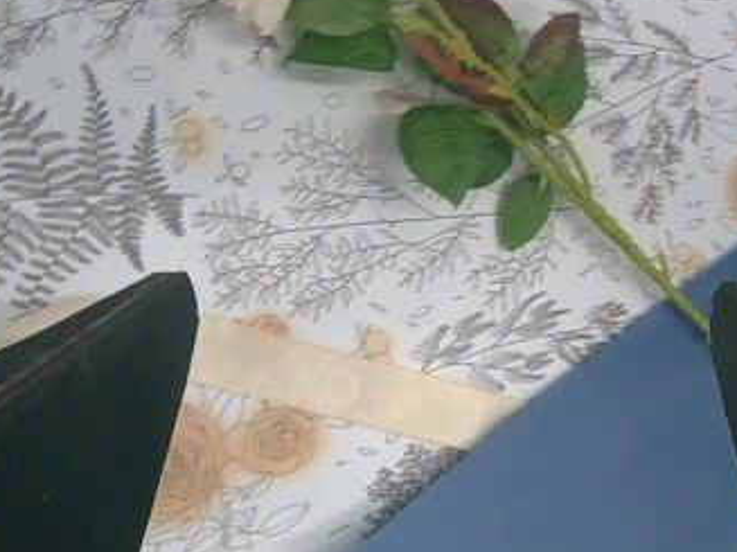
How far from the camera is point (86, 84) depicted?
0.329m

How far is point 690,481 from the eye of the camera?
387mm

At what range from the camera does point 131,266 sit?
33.7cm

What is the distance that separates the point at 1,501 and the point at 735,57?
0.371 metres

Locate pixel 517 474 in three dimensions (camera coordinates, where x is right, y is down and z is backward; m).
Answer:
(0.061, 0.081, -0.366)

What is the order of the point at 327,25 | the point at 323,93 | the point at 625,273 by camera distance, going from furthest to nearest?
the point at 625,273 > the point at 323,93 > the point at 327,25

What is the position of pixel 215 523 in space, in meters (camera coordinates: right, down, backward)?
(-0.057, 0.092, -0.350)

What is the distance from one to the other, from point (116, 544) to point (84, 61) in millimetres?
244

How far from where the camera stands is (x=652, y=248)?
37.8 cm

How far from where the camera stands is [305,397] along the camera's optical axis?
0.353m

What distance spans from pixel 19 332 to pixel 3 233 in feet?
0.118

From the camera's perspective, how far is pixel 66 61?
0.327m

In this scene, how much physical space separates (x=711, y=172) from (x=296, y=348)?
197 mm

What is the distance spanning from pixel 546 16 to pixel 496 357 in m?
0.144

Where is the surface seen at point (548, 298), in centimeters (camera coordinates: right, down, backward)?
(7.6, 0.9, -37.0)

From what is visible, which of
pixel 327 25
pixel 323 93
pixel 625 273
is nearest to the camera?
pixel 327 25

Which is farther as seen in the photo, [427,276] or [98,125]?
[427,276]

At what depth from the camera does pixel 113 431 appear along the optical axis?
12.2cm

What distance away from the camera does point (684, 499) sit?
386 mm

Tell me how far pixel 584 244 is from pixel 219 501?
0.178 meters

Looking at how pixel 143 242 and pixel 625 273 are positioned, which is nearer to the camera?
pixel 143 242

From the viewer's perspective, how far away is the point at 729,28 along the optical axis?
37.8cm
